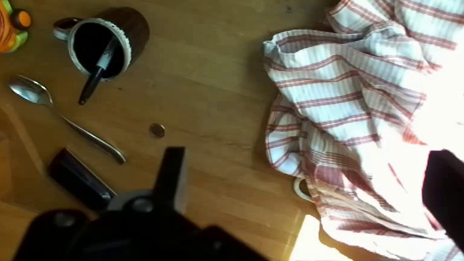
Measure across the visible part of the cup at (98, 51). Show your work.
True size ≈ 10.0 cm
Endpoints: (72, 61), (149, 33)
Size in pixels = √((149 - 72)² + (61 - 33)²) = 82 px
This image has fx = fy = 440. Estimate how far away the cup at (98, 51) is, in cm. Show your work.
Depth = focal length · true size / size in pixels = 440 · 10.0 / 82 = 53.7 cm
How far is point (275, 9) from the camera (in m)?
0.519
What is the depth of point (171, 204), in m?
0.122
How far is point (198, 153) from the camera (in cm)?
64.8
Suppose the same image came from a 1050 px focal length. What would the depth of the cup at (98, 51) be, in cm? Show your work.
Depth = focal length · true size / size in pixels = 1050 · 10.0 / 82 = 128.0 cm
